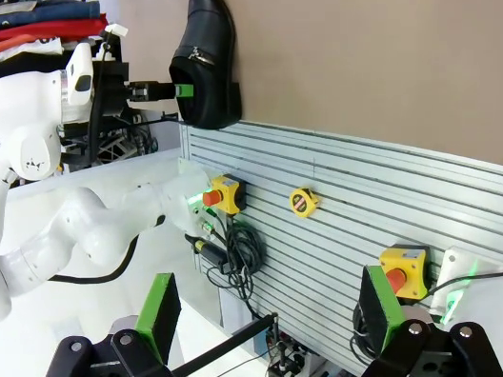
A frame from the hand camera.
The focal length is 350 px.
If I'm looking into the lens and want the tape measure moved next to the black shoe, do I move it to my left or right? right
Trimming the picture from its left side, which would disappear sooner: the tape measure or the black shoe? the black shoe
